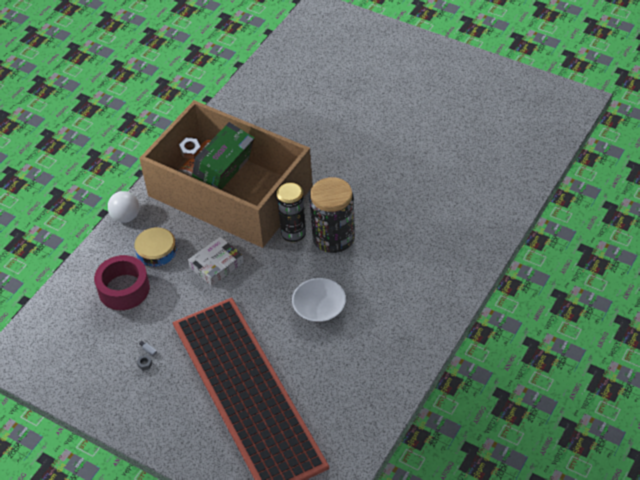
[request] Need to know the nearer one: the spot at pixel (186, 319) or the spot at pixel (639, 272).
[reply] spot at pixel (186, 319)
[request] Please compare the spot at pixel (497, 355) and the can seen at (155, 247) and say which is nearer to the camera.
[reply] can seen at (155, 247)
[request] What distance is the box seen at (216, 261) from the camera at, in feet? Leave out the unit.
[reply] 8
